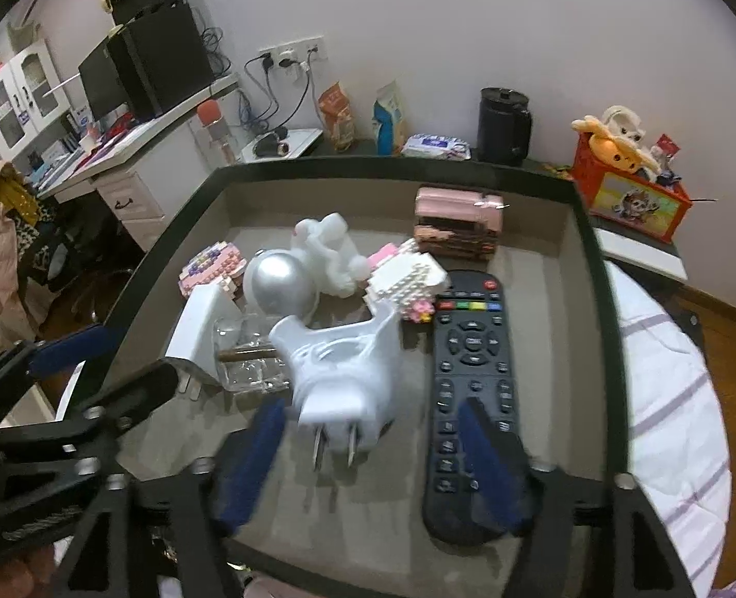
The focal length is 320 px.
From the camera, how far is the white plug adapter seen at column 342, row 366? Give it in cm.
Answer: 12.1 centimetres
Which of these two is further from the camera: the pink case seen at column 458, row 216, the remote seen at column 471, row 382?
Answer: the pink case
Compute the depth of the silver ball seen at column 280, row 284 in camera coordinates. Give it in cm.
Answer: 16.6 centimetres
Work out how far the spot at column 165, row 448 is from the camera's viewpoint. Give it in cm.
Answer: 15.5 centimetres
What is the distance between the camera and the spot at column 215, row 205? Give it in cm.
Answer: 24.2 centimetres
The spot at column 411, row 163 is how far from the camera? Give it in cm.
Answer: 19.9 centimetres
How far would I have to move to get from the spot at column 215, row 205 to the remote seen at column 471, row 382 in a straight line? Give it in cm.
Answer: 23.8 centimetres
